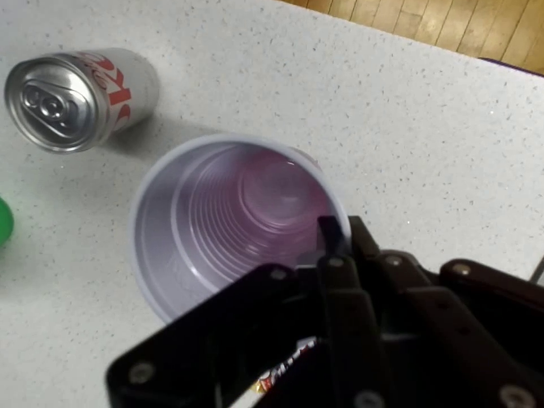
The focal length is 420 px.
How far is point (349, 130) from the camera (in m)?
0.326
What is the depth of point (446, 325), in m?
0.091
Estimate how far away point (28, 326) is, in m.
0.429
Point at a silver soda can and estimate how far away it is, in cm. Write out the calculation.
Location: (82, 94)
Opposite edges: (77, 52), (88, 148)
Size in the image = √((88 − 77)² + (148 − 52)²) = 97 px
Real size ≈ 5.5 cm
Distance from the camera = focal length × real size ÷ size in the image = 420 × 5.5 ÷ 97 = 23.8 cm
